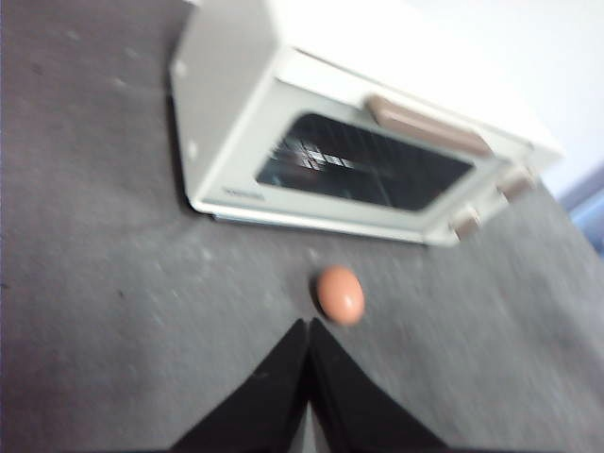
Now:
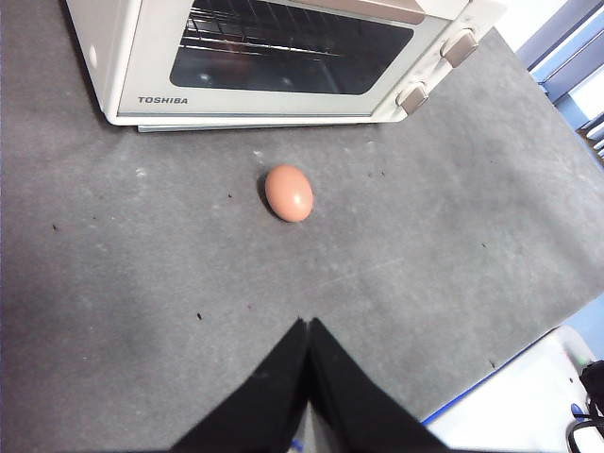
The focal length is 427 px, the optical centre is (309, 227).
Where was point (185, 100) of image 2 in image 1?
[261, 197]
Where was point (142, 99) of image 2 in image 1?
[226, 191]
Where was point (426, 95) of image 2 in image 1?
[477, 222]
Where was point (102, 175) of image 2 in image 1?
[172, 252]
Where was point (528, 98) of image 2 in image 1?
[571, 241]
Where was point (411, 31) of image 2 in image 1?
[470, 165]
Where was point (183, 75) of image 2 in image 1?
[264, 176]
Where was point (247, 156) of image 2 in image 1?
[304, 254]
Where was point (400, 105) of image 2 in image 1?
[451, 227]
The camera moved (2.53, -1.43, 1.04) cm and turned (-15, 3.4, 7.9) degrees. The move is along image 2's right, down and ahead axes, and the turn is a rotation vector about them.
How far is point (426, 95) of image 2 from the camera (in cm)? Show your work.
In image 1: (477, 222)
Lens distortion: small
With the camera's turn undone = (477, 222) rotated by (15, -3.4, -7.9) degrees = (445, 87)
Shift in x = 445 - 426 = 19 px
Pixels from centre = 445 - 309 = 136 px
Depth = (focal length * move right - pixels from centre * move ahead) / shift = (427 * 2.53 - 136 * 1.04) / 19 = (1080.31 - 141.44) / 19 = 938.87 / 19 = 49.4 cm
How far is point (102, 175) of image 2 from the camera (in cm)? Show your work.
In image 1: (172, 252)
Lens distortion: small
With the camera's turn undone = (172, 252) rotated by (15, -3.4, -7.9) degrees = (138, 160)
Shift in x = 138 - 102 = 36 px
Pixels from centre = 138 - 309 = -171 px
Depth = (focal length * move right - pixels from centre * move ahead) / shift = (427 * 2.53 - (-171) * 1.04) / 36 = (1080.31 - (-177.84)) / 36 = 1258.15 / 36 = 34.9 cm
